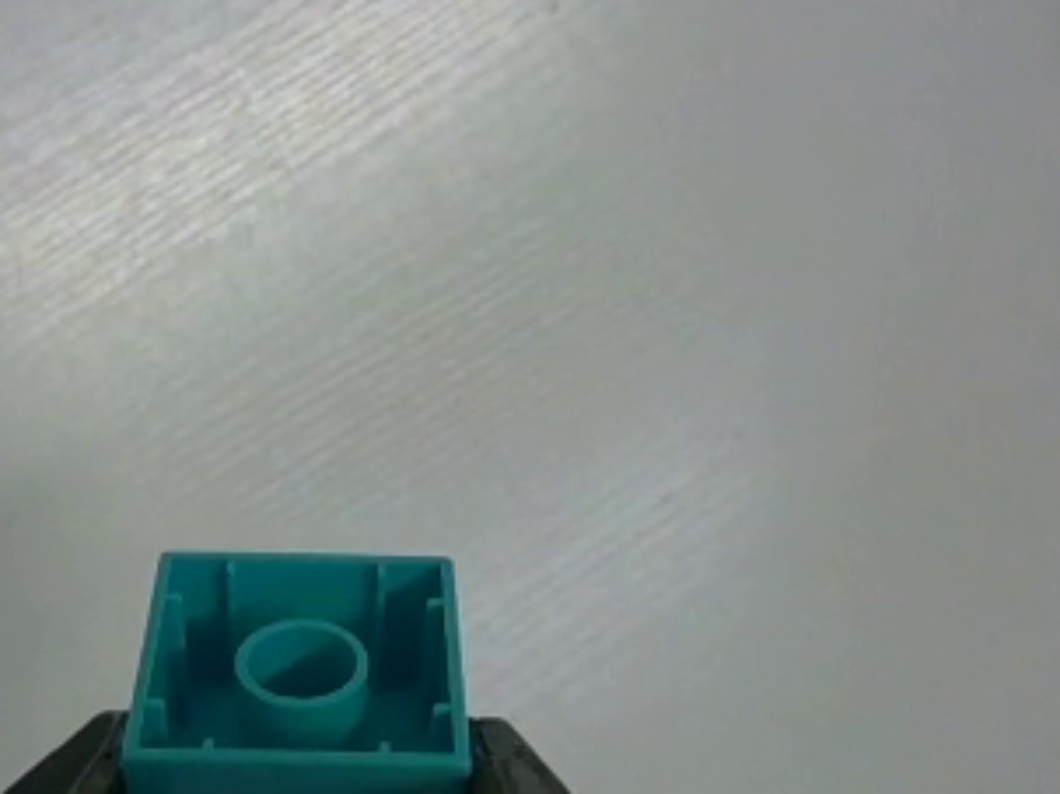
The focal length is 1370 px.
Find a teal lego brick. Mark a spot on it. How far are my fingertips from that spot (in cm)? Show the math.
Where the fingertips would meet: at (298, 746), depth: about 14.9 cm
Teal lego brick: at (299, 690), depth: about 13.9 cm
Forward = object depth - fingertip depth = 13.9 - 14.9 = -1.0 cm
Right of the fingertips: about 0.0 cm
Down from the fingertips: about -0.7 cm
Straight-line distance = sqrt(forward^2 + right^2 + down^2) = sqrt((-1.0)^2 + 0.0^2 + (-0.7)^2) = 1.2 cm
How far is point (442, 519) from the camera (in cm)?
30.6
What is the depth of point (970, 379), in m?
0.35
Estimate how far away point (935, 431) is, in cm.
34.7
